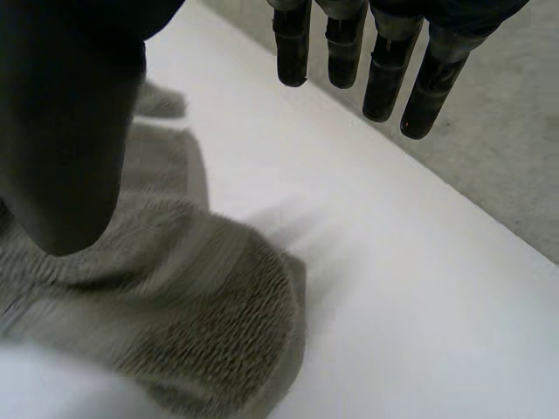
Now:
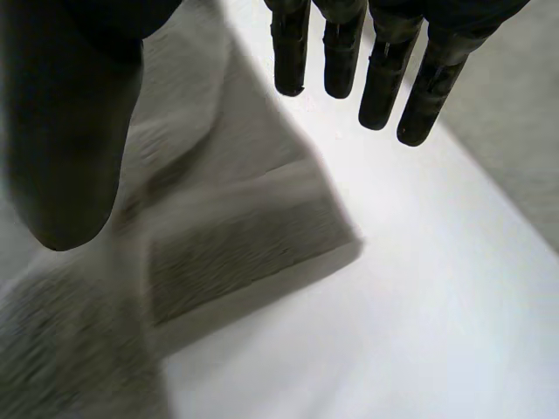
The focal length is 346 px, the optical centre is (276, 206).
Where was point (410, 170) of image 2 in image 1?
[436, 239]
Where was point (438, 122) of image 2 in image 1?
[438, 178]
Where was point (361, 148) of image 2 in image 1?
[383, 227]
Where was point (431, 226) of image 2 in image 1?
[481, 301]
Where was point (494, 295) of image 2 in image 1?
out of view
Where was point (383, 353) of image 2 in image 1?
out of view
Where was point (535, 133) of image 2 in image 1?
[540, 177]
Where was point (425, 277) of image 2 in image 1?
[503, 371]
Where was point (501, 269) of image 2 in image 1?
out of view
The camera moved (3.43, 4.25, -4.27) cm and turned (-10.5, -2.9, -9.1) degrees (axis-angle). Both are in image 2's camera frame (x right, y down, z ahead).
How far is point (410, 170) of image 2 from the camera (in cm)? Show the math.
Match in image 1: (436, 239)
Lens distortion: small
With the camera's turn undone = (436, 239) rotated by (10.5, 2.9, 9.1) degrees = (454, 202)
Parallax in x = 454 − 410 = 44 px
Pixels from centre = 454 − 276 = 178 px
Depth = (focal length × move right − pixels from centre × move ahead) ÷ parallax = (346 × 3.43 − 178 × (-4.27)) ÷ 44 = (1186.78 − (-760.06)) ÷ 44 = 1946.84 ÷ 44 = 44.2 cm
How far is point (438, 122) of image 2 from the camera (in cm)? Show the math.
Match in image 1: (438, 178)
Lens distortion: small
With the camera's turn undone = (438, 178) rotated by (10.5, 2.9, 9.1) degrees = (472, 140)
Parallax in x = 472 − 438 = 34 px
Pixels from centre = 472 − 276 = 196 px
Depth = (focal length × move right − pixels from centre × move ahead) ÷ parallax = (346 × 3.43 − 196 × (-4.27)) ÷ 34 = (1186.78 − (-836.92)) ÷ 34 = 2023.7 ÷ 34 = 59.5 cm
